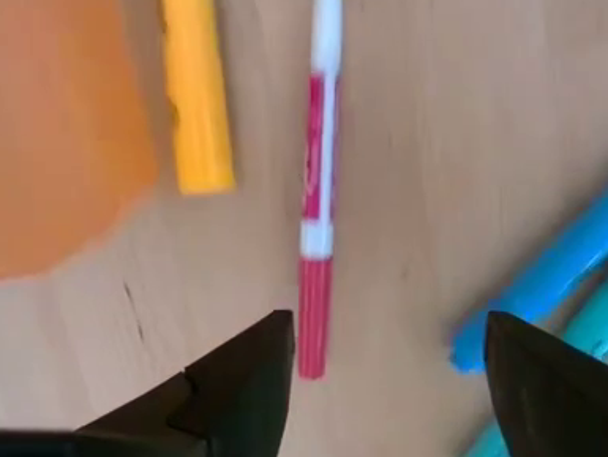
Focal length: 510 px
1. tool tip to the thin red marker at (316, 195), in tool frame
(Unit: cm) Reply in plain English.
From the current fingertip position, the thin red marker at (316, 195) is reached by moving 1.8 cm left, 1.3 cm up and 7.2 cm forward.
